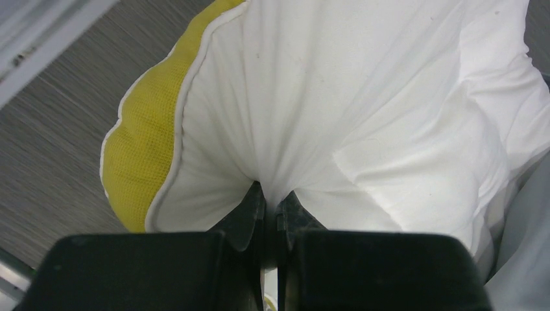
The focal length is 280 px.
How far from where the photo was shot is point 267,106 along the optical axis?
0.136m

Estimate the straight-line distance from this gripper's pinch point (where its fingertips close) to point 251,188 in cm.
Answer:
1.5

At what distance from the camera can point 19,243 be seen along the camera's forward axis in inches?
9.77

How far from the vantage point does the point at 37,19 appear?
0.255 m

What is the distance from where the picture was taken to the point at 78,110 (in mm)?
260

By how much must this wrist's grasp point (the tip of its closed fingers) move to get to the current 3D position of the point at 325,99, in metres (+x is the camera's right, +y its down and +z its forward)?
(0.030, -0.049, 0.001)

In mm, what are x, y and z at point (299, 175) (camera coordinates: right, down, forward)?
(12, 9, 140)

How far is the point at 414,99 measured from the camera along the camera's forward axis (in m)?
0.183

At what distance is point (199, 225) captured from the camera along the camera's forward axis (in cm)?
13.2

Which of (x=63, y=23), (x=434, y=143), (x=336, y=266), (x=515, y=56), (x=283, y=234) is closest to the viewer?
(x=336, y=266)

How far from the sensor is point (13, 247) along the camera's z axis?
247 millimetres

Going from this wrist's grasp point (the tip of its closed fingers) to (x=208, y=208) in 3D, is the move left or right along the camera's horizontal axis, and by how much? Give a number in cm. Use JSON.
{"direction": "left", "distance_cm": 2.9}

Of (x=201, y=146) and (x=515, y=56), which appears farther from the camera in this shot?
(x=515, y=56)

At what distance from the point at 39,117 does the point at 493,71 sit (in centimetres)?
39.1

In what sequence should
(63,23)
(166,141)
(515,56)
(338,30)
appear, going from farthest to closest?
(63,23) > (515,56) > (338,30) > (166,141)

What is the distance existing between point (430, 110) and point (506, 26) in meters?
0.109

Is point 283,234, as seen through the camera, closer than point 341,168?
Yes

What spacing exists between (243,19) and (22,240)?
278 millimetres

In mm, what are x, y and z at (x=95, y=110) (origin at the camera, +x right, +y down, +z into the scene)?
(-169, -44, 263)

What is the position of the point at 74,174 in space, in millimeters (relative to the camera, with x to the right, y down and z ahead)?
(-186, 16, 258)

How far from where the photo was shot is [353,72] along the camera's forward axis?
16.0 centimetres

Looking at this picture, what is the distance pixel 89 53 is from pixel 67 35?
0.96 inches

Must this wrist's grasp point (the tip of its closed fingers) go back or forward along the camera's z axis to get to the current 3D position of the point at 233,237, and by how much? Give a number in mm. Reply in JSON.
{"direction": "back", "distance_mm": 71}

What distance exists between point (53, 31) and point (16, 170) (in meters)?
0.132

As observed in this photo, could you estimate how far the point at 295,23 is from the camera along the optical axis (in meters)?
0.144

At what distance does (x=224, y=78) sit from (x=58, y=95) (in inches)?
8.50

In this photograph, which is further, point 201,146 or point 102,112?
point 102,112
